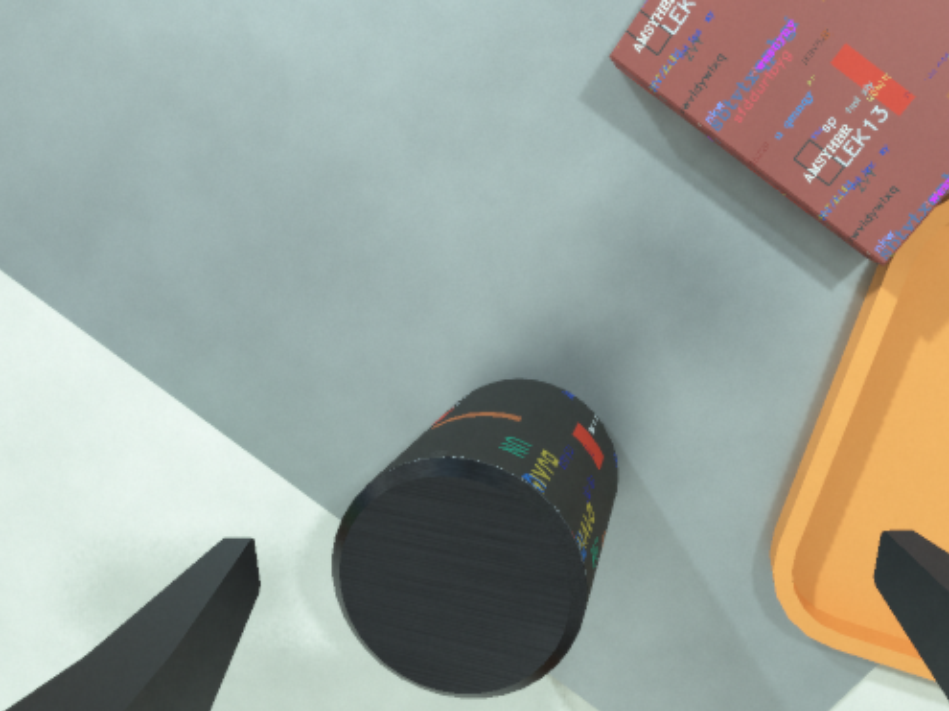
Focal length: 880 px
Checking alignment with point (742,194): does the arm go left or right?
right
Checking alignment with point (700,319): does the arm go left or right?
right
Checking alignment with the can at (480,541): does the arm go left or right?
left
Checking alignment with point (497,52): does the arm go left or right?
left
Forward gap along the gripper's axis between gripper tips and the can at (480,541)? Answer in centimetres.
8
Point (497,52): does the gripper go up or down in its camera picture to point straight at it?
up
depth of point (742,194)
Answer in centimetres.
30
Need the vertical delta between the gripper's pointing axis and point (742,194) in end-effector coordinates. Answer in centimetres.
up: 4
